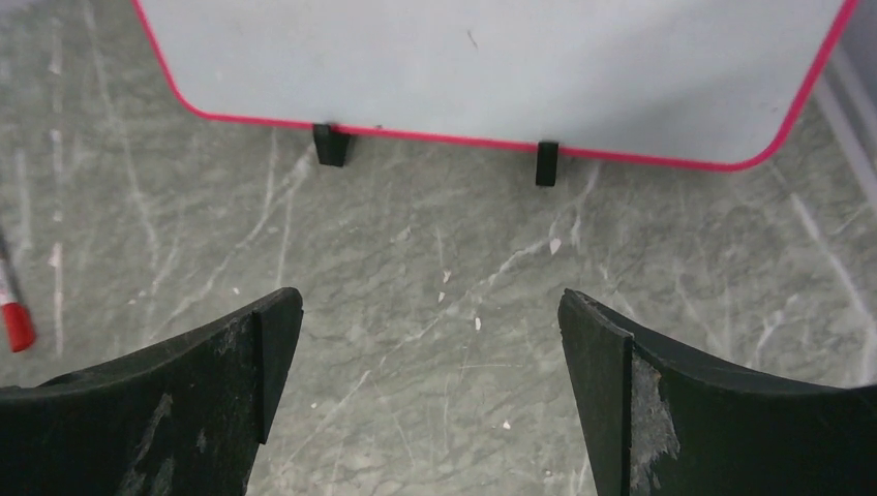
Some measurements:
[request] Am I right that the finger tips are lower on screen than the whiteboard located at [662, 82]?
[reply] Yes.
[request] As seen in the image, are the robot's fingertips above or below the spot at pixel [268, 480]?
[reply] The robot's fingertips appear above the spot at pixel [268, 480] in the image.
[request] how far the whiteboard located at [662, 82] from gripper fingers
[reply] The distance from the fingertips to the whiteboard is 7.7in.
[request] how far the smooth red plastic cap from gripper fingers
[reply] The distance from the fingertips to the smooth red plastic cap is 16.2in.
